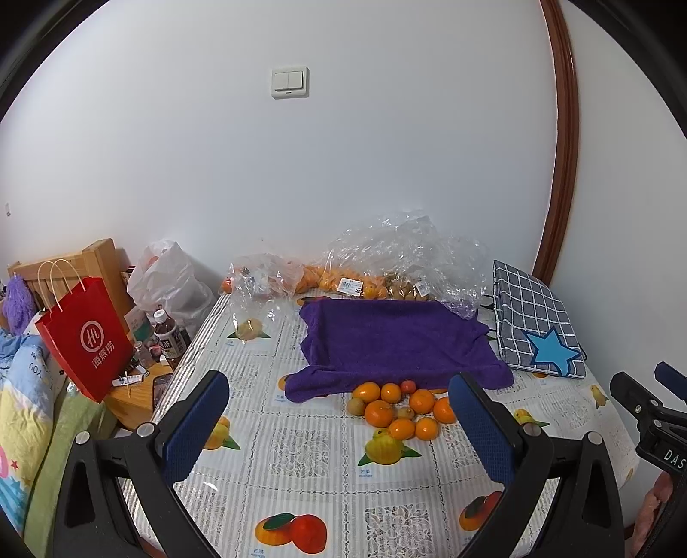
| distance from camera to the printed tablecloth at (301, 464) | 29.1 centimetres |
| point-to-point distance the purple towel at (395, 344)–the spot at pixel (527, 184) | 62.7 centimetres |
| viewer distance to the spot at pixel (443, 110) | 50.7 centimetres |
